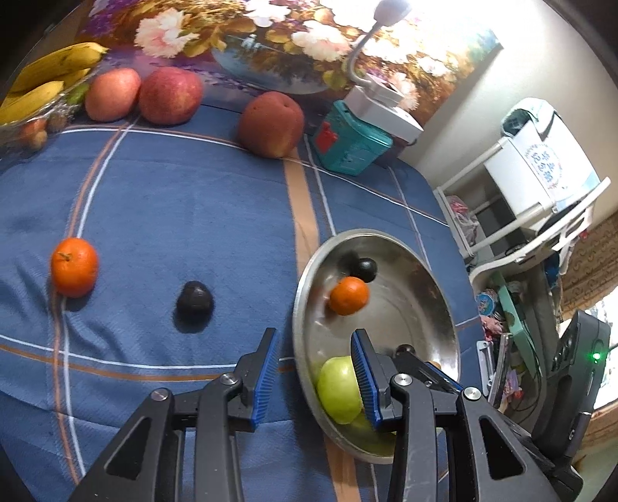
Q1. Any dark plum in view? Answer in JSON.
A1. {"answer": true}

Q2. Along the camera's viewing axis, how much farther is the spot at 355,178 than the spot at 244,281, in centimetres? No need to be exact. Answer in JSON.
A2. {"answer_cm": 16}

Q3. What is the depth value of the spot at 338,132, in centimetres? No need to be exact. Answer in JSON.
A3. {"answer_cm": 27}

